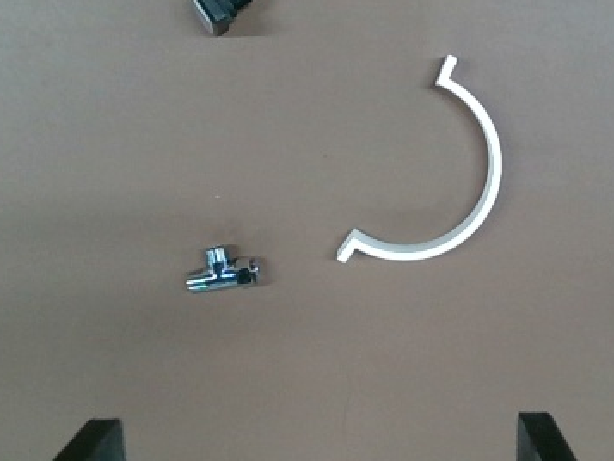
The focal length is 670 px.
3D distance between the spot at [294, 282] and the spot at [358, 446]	16.3 cm
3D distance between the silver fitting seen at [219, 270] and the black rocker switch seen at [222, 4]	22.3 cm
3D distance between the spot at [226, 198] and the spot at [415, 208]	16.4 cm
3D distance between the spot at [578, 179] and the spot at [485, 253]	10.2 cm
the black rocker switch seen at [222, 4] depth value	52.0 cm
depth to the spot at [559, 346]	58.5 cm
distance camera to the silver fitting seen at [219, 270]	58.7 cm
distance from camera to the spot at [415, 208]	57.2 cm
